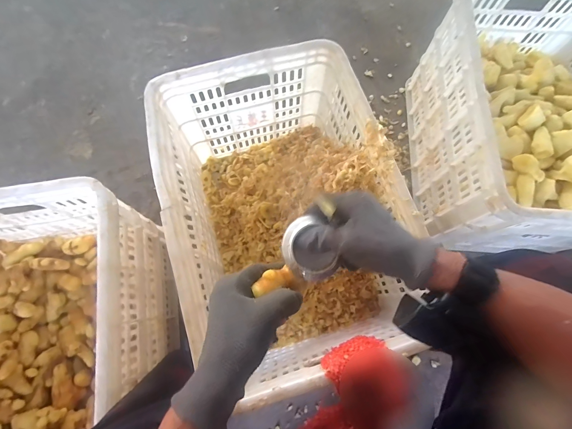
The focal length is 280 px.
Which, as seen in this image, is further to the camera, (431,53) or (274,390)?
(431,53)

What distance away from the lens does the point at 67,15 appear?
90.1 cm

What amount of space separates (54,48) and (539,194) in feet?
4.361

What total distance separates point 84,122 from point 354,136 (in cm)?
75.0

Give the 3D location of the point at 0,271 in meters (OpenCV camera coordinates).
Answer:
(-0.571, 0.114, 0.555)

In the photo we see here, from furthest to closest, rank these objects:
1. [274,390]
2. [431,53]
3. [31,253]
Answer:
[431,53] > [31,253] > [274,390]

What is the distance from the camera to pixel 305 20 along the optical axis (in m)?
0.896

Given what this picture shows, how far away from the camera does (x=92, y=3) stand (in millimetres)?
908

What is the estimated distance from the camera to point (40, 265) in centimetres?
56.1

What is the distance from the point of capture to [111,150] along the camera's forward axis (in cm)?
74.6

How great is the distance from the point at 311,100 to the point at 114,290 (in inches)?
20.73

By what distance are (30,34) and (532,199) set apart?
142.1cm

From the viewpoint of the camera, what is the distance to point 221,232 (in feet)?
2.197

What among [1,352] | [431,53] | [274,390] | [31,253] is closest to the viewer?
[274,390]

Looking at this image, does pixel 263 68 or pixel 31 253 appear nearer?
pixel 263 68

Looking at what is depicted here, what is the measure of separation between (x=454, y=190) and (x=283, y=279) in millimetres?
460

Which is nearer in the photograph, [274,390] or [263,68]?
[274,390]

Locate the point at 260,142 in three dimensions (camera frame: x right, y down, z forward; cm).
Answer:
(-6.6, -18.6, 73.0)

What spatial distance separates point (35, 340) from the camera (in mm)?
558

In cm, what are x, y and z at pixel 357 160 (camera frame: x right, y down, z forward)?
(12.3, -9.3, 48.7)

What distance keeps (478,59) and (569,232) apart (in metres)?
0.353

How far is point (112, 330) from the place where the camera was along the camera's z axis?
1.237 feet

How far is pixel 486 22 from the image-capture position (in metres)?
0.649
